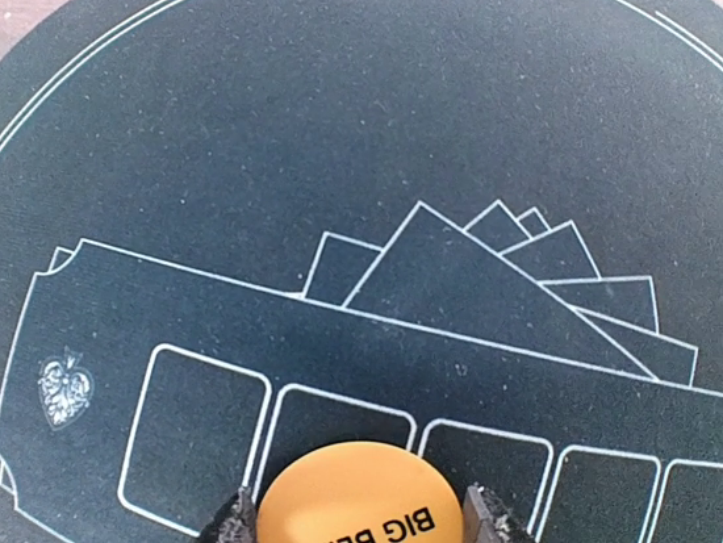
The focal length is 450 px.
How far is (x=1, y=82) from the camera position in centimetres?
13.3

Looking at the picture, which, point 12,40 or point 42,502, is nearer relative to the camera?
point 42,502

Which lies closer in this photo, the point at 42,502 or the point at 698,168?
the point at 42,502

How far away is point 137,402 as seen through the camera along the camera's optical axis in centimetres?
10.2

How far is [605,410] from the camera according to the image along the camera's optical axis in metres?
0.099

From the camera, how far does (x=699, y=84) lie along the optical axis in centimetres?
12.7

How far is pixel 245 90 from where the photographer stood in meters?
0.125

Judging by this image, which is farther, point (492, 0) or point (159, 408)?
point (492, 0)

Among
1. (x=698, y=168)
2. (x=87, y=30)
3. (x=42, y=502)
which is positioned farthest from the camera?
(x=87, y=30)

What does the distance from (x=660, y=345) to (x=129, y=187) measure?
15.8 centimetres

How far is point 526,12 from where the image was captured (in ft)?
0.436

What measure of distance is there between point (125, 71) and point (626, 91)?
0.171 meters

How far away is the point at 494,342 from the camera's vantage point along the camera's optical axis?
0.104 metres

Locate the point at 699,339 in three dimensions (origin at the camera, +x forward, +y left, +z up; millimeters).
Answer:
(103, -98, -19)

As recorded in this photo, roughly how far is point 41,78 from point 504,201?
0.173 m

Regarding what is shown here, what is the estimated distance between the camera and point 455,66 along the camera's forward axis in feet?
0.413

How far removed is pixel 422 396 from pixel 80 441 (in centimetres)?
9.2

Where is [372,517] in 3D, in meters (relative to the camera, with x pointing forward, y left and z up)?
(0.089, -0.003, -0.055)

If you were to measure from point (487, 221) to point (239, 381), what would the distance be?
0.243ft

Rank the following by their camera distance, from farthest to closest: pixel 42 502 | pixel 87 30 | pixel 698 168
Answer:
pixel 87 30
pixel 698 168
pixel 42 502

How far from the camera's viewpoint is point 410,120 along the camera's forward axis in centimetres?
12.1

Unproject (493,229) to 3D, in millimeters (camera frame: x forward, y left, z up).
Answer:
(112, -34, 11)
